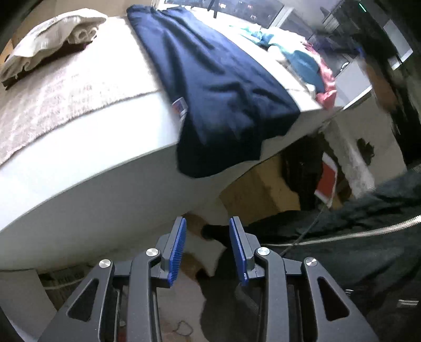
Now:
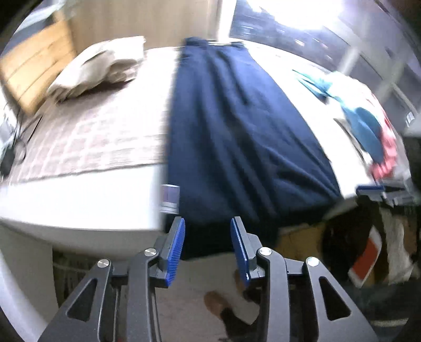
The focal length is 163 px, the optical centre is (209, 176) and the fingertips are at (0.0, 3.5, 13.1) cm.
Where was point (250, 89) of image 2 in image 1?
[207, 38]
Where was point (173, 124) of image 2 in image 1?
[155, 63]
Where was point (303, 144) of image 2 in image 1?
[262, 75]
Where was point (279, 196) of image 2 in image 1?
[261, 106]
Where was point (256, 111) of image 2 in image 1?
[220, 53]
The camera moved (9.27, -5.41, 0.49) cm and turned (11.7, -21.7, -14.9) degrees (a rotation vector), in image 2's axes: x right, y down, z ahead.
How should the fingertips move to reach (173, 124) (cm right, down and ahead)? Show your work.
In image 1: (155, 63)
Lens distortion: noticeable, but triangulation still works here
Corrected for the turn = (155, 63) rotated by (-11.7, 21.7, 14.9) degrees = (243, 107)
Parallax in x = 243 − 173 = 70 px
Pixels from centre = 243 − 209 = 34 px
Depth = (focal length × move right − pixels from centre × move ahead) / parallax = (163 × 9.27 − 34 × 0.49) / 70 = (1511.01 − 16.66) / 70 = 1494.35 / 70 = 21.3 cm
Right of the camera ≈ -5.1 cm
Down from the camera ≈ -7.2 cm
Offset = (right, down, depth) − fingertips = (-5.1, -7.2, 21.3) − (0.0, 3.5, 13.1) = (-5.1, -10.7, 8.2) cm
If I closed now, would that point be between the fingertips? no
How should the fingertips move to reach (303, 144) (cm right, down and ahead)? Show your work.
In image 1: (262, 75)
Lens distortion: too large to triangulate
Depth ≈ 22.5 cm
Right of the camera ≈ 15.0 cm
Down from the camera ≈ -5.2 cm
Offset = (right, down, depth) − fingertips = (15.0, -5.2, 22.5) − (0.0, 3.5, 13.1) = (15.0, -8.7, 9.4) cm
If I closed now, would that point be between the fingertips? no
